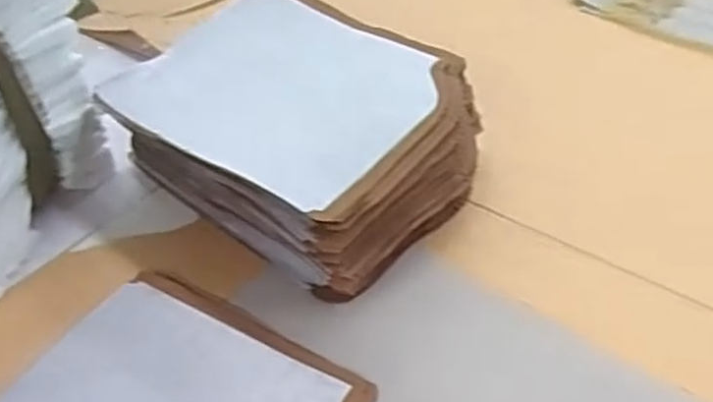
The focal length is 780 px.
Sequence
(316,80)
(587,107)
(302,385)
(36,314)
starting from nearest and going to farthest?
1. (302,385)
2. (36,314)
3. (316,80)
4. (587,107)

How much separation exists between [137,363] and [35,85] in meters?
0.22

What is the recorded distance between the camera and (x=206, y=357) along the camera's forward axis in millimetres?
526

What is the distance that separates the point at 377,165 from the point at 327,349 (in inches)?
5.29

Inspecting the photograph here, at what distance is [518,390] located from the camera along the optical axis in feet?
1.70

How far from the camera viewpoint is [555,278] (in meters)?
0.59

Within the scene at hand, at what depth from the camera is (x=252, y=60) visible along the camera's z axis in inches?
25.87

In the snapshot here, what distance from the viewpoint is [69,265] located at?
0.59m

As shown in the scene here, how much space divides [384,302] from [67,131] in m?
0.28

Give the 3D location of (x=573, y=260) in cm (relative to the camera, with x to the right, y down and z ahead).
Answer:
(16.4, 4.5, 60.0)

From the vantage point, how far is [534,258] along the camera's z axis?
0.61m

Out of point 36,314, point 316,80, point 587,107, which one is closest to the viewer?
point 36,314

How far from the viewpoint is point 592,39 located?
850mm

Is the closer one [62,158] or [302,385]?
[302,385]

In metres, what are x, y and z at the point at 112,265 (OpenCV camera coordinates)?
(-0.190, 0.050, 0.605)

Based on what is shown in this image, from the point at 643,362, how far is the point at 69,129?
0.46 m

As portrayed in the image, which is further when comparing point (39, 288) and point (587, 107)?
point (587, 107)

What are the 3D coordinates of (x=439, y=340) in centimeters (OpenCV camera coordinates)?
(5.8, 9.8, 55.3)

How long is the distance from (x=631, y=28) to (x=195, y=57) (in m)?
0.48

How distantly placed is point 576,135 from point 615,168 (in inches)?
2.02

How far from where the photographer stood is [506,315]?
22.41 inches

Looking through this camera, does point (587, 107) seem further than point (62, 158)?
Yes

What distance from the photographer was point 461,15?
34.68 inches
